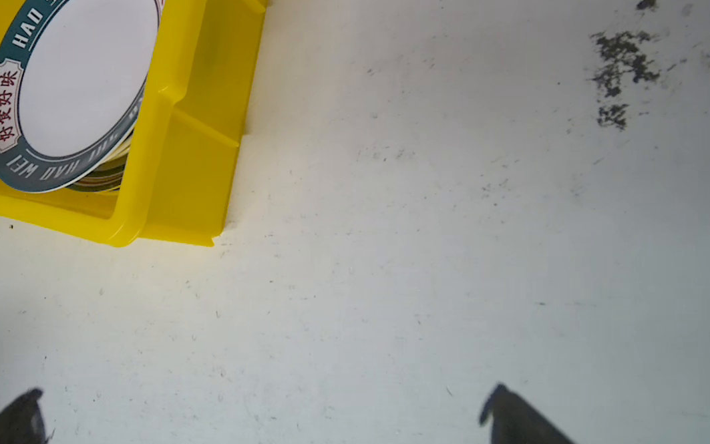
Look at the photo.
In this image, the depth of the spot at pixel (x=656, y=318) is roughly 8.7 inches.
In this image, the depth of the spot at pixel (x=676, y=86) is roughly 9.0 inches.
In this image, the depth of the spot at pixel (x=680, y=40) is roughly 9.1 inches.
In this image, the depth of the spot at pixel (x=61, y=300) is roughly 13.8 inches.
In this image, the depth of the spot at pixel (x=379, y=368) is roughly 10.1 inches.
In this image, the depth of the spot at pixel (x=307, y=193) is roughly 11.3 inches.
